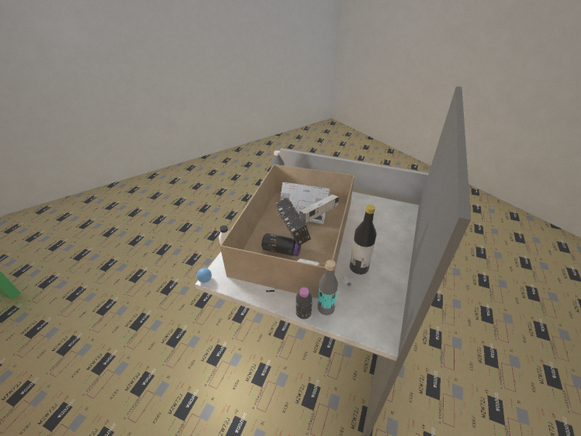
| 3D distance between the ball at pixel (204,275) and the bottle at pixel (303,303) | 0.397 meters |
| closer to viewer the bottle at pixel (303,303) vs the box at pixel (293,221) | The bottle |
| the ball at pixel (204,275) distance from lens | 1.139 meters |
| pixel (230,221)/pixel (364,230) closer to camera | Pixel (364,230) |
